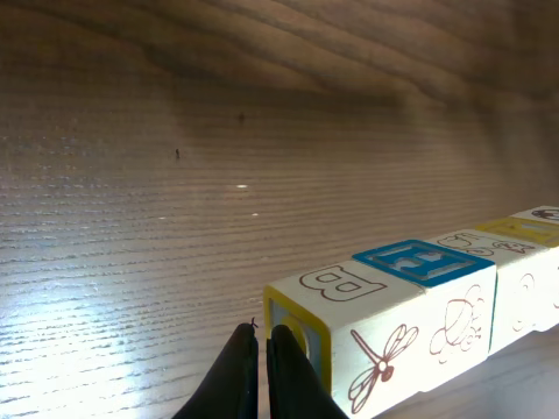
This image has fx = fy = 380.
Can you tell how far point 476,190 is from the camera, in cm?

31.5 centimetres.

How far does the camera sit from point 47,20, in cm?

Estimated at 14.4 centimetres.

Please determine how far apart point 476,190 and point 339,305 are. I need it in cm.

That's roughly 27.0 centimetres.

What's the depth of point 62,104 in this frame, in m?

About 0.151 metres from the camera.

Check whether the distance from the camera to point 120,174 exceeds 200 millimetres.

No

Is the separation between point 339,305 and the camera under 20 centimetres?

Yes

